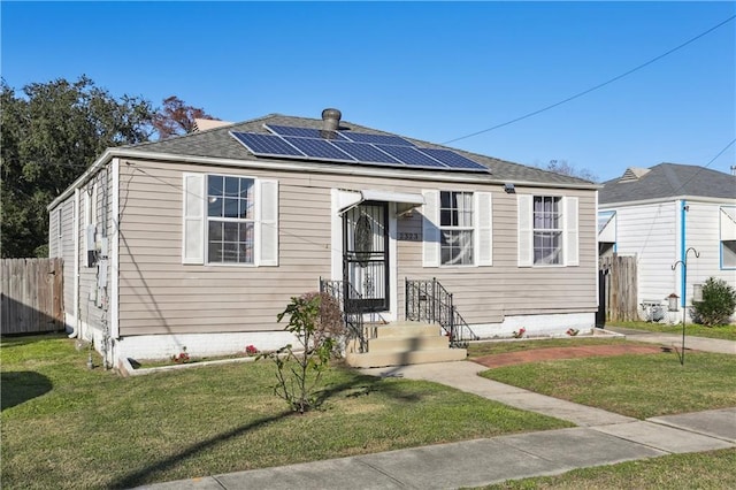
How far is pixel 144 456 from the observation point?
539cm

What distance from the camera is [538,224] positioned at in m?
14.2

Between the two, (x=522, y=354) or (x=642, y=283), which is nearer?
(x=522, y=354)

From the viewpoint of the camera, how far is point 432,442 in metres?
5.90

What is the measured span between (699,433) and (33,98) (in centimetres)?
2685

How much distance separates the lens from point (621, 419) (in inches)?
274

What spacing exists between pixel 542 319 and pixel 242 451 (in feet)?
32.8

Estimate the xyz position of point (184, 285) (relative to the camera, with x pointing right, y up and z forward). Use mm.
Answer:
(-3138, -698, 10789)

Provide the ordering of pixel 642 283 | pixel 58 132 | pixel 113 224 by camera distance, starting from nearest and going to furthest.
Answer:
pixel 113 224 < pixel 642 283 < pixel 58 132

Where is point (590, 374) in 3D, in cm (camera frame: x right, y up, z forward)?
(333, -194, 945)

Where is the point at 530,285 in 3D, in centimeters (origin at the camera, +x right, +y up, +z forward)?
(361, -91, 1399)

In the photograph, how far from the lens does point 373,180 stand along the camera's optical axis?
41.2 feet

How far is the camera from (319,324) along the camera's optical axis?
10.6m

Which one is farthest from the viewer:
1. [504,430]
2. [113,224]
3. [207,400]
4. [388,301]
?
[388,301]

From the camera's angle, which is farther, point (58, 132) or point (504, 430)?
point (58, 132)

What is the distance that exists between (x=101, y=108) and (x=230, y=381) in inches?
836

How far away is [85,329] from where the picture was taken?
1314 cm

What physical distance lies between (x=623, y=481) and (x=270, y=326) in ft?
25.2

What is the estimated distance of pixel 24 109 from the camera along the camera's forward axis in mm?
25141

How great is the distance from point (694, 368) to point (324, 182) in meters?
7.09

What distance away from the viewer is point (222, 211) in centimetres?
1116

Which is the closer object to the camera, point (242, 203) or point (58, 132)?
point (242, 203)

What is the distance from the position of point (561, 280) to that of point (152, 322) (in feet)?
29.2
